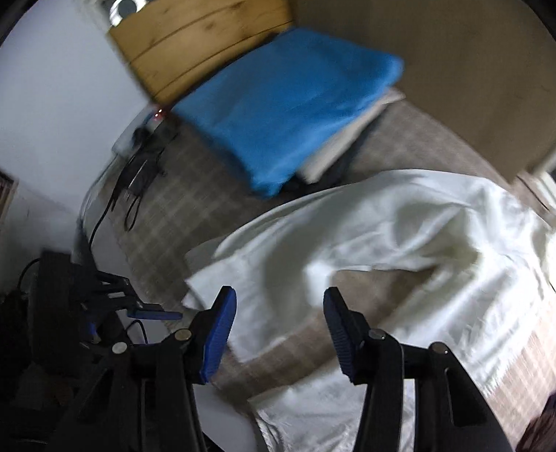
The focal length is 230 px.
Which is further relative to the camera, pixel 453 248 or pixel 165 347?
pixel 453 248

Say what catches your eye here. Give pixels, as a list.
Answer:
- blue blanket [286, 110]
- garment [406, 253]
- wooden headboard [198, 37]

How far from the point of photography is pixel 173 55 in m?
0.316

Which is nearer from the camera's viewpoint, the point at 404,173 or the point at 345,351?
the point at 345,351

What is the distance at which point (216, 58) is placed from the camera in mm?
376

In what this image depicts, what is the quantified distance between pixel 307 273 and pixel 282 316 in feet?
0.179

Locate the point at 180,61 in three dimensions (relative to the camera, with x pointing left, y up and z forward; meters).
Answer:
(0.198, 0.337, 0.334)

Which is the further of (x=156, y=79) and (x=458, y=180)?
(x=156, y=79)

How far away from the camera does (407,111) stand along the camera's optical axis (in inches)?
12.10

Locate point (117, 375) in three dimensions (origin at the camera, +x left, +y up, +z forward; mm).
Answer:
(53, -48, 47)

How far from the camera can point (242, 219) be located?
27.7cm

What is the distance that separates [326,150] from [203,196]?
174mm

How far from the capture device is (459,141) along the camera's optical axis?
0.271 meters

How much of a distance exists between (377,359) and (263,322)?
0.607ft

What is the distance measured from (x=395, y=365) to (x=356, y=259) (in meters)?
0.178

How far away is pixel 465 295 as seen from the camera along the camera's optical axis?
0.183 meters

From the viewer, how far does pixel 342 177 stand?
0.274 m

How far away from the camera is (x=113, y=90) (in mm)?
301
